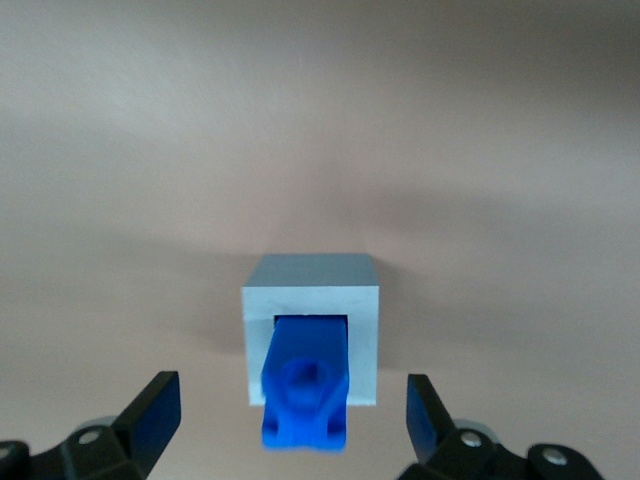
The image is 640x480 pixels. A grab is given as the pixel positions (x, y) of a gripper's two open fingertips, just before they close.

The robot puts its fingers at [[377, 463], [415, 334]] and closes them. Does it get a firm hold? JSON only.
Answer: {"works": false, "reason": "misses"}

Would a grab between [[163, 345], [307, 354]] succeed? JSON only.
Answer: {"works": false, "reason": "finger_hits_object"}

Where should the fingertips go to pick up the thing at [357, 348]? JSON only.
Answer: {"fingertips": [[232, 386], [380, 390]]}

